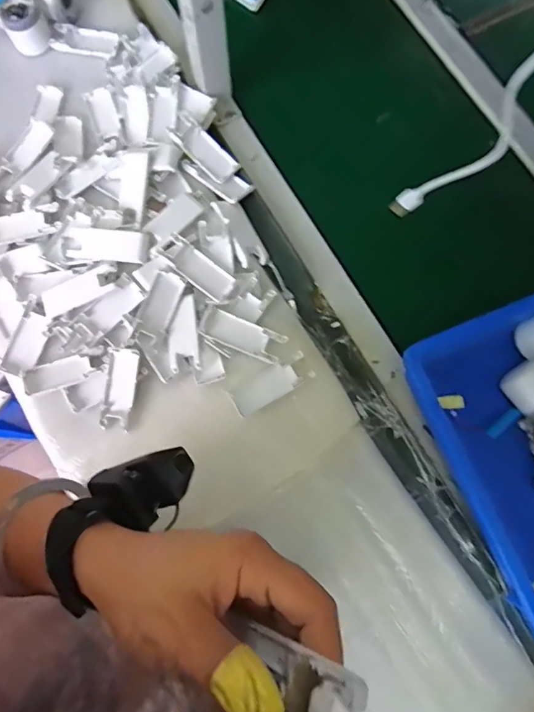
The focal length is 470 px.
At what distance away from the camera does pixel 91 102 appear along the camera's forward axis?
2.263 ft

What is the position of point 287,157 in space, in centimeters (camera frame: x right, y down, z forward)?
(3.4, -34.6, 84.1)

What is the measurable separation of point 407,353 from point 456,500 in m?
0.184

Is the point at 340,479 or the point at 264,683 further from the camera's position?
the point at 340,479

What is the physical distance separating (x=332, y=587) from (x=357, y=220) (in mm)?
624

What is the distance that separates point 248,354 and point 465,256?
1.616ft

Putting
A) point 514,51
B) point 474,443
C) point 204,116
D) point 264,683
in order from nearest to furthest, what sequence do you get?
point 264,683
point 474,443
point 204,116
point 514,51

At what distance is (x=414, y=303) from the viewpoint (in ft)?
2.961

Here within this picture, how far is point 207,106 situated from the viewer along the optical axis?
66.1 cm

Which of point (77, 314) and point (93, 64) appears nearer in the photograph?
point (77, 314)

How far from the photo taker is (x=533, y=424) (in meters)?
0.562

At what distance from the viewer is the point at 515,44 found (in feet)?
2.577

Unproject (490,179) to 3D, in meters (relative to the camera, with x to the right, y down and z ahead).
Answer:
(0.363, -0.286, 0.796)

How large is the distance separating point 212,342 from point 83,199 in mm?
271

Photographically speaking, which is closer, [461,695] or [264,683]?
[264,683]

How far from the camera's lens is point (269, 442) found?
0.557 m

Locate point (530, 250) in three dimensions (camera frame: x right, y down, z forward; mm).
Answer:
(429, -170, 793)

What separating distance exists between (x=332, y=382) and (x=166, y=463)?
0.338 metres

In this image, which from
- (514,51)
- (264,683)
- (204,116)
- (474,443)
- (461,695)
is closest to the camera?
(264,683)

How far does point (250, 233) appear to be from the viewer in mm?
614

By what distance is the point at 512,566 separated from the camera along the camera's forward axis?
0.532 meters

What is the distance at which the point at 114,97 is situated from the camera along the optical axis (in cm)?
68.2

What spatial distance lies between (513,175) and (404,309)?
10.68 inches
